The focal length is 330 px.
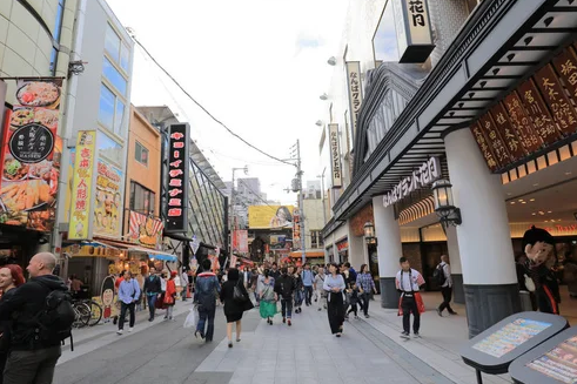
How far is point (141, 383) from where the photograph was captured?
5196 mm

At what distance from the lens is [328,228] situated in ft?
102

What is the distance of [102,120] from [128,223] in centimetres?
543

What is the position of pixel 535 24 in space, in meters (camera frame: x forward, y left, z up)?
(4.51, -3.22, 2.18)

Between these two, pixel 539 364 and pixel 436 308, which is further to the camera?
pixel 436 308

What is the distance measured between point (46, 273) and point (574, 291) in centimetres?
1790

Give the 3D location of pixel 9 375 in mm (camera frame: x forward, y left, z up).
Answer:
(3048, 2631, -1735)

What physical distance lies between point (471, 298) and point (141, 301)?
47.5 feet

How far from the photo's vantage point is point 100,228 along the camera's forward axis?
1439 cm

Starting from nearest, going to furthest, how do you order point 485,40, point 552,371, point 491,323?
point 552,371
point 485,40
point 491,323

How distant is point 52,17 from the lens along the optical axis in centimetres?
1245

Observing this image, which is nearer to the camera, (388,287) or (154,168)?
(388,287)

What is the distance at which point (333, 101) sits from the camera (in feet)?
97.6

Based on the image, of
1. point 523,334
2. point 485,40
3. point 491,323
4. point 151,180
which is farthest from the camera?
point 151,180

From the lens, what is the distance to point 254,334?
9195 millimetres

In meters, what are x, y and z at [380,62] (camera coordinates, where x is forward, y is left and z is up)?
(15.50, -4.15, 5.83)

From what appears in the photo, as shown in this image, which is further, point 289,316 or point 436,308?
point 436,308

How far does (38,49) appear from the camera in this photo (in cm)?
1148

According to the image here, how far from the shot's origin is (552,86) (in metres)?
5.26

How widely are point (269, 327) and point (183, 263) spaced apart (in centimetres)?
1809

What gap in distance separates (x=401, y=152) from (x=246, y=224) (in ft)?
207

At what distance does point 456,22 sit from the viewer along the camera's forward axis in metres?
9.87

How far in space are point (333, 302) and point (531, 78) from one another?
642cm
